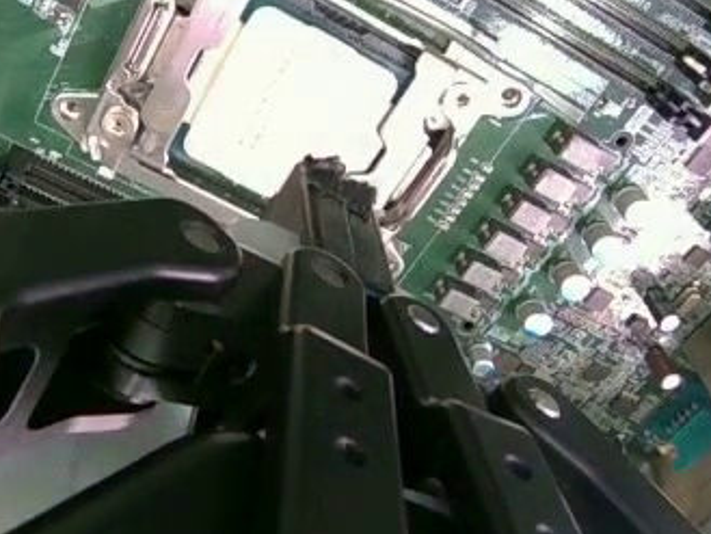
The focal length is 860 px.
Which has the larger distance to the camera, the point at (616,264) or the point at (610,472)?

point at (616,264)

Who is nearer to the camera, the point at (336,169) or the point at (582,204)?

point at (336,169)

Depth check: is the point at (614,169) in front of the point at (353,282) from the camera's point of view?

No.

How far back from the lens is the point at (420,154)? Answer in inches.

8.5

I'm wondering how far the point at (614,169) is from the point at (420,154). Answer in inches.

2.1

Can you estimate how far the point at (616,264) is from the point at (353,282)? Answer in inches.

5.5

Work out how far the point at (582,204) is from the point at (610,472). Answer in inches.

5.0

